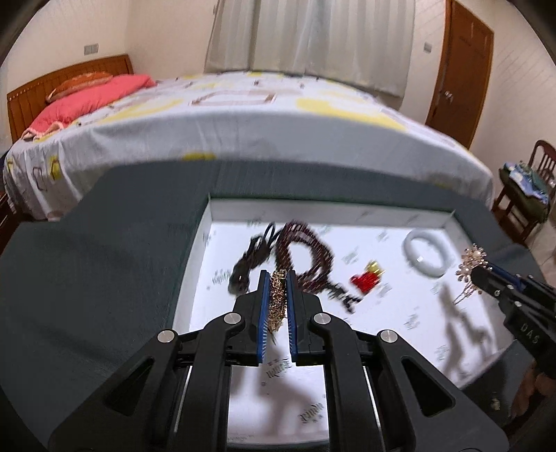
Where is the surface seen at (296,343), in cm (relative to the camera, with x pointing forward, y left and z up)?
(6.7, -0.7, -4.2)

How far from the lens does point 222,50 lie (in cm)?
121.0

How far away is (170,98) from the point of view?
1.784ft

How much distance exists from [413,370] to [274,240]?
0.168 meters

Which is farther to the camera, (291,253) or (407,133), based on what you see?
(407,133)

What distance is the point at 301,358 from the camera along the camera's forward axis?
0.210 feet

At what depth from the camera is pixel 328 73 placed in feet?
4.331

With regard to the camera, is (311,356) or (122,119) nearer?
(311,356)

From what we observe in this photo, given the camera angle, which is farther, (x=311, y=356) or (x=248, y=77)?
(x=248, y=77)

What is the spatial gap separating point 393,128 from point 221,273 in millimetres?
424

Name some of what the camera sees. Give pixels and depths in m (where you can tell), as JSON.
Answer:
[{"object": "door", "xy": [458, 63]}, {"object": "wooden chair", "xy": [528, 195]}, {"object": "bed", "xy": [243, 125], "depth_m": 0.373}, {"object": "dark grey tabletop", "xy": [104, 264], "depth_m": 0.167}, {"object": "white tray", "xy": [205, 223], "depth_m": 0.203}, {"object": "dark bead bracelet", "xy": [305, 250]}]

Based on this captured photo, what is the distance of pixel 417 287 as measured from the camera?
17.9cm

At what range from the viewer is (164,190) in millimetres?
287

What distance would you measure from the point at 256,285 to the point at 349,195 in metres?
0.212

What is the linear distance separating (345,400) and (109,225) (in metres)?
0.291

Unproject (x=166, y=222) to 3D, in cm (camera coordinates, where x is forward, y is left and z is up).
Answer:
(22.7, 13.0, 0.3)

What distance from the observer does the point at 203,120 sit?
0.369m

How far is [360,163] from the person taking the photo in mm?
395
